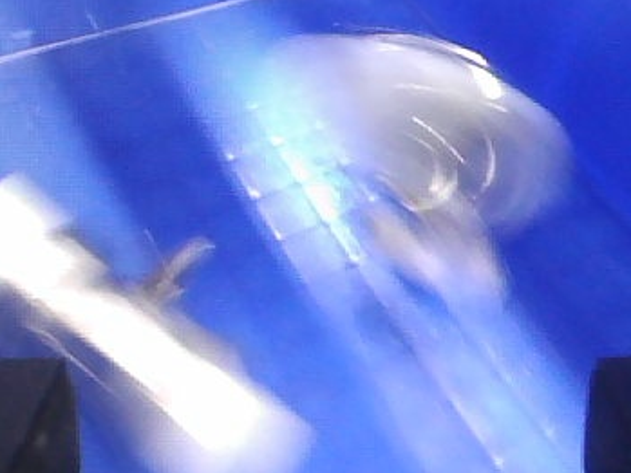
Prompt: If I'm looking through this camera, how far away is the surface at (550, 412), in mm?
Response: 307

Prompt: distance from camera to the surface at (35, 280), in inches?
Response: 11.1

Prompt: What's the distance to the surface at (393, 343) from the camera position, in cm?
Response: 31.9

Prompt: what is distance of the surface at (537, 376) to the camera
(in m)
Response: 0.315

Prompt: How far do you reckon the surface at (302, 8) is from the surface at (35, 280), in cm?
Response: 20.2

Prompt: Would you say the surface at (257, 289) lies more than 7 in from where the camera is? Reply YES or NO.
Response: YES

